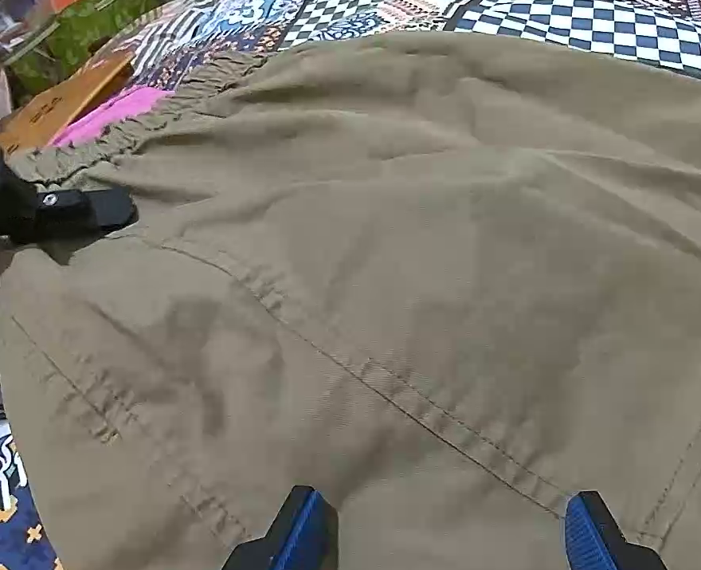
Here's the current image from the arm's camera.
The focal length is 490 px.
- the pants at (458, 253) z-depth: 14.7 cm
- lens-to-spot at pixel (520, 359) distance: 12.8 cm
- range to the spot at pixel (338, 342): 14.0 cm
- closest to lens, the spot at pixel (373, 149) or the spot at pixel (470, 422): The spot at pixel (470, 422)
- range to the spot at pixel (358, 494): 11.4 cm
- estimated 3D distance, the spot at pixel (313, 549) to the pants at (458, 253): 9.4 cm
- sensor-to-spot at pixel (572, 464) distance: 11.1 cm
- the spot at pixel (313, 549) z-depth: 9.6 cm
